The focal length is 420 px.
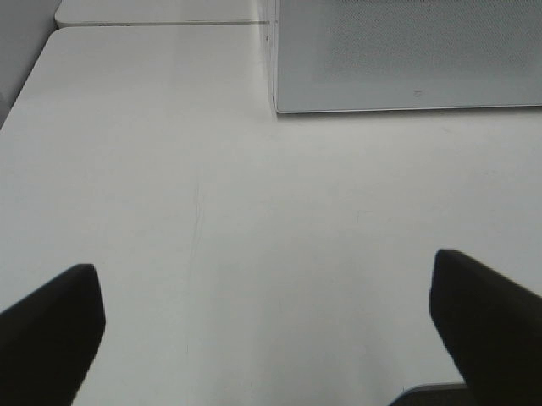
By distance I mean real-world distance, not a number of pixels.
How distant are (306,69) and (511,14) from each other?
0.217 m

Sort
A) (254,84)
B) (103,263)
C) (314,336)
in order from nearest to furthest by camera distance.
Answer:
(314,336) → (103,263) → (254,84)

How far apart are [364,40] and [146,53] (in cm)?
34.3

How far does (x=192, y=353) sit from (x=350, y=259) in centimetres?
16.5

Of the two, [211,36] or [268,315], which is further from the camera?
[211,36]

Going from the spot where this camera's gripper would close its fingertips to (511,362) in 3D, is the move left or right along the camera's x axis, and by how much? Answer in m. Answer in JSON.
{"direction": "right", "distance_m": 0.050}

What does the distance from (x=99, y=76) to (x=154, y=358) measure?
41.6 centimetres

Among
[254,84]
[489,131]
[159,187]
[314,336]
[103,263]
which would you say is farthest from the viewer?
[254,84]

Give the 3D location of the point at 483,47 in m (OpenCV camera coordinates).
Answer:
(0.237, -0.151, 0.466)

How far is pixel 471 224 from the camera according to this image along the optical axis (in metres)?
0.424

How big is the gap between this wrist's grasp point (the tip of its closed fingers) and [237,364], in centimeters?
24.4

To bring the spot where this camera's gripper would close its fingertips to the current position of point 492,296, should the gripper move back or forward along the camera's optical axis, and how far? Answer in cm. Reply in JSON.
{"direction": "back", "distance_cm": 2.8}

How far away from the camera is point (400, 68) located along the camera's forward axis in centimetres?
47.9

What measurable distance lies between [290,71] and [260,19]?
0.271 m

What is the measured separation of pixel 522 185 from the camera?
1.498ft

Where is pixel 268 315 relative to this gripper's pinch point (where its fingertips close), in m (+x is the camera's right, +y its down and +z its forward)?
(0.000, 0.082, 0.242)

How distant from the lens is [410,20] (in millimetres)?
436

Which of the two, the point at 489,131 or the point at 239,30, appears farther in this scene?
the point at 239,30

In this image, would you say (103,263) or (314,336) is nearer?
(314,336)

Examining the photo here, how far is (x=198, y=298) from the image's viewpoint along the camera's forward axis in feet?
1.227

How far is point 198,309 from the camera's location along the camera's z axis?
36.6 cm

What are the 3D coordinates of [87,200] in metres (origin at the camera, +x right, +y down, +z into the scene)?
(-0.193, 0.017, 0.448)

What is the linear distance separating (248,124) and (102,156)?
177 millimetres

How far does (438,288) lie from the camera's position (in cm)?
11.8

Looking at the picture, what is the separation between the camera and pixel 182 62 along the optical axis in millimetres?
618

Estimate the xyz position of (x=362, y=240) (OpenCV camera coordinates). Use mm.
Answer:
(91, 55, 413)

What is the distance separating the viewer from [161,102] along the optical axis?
55.6 cm
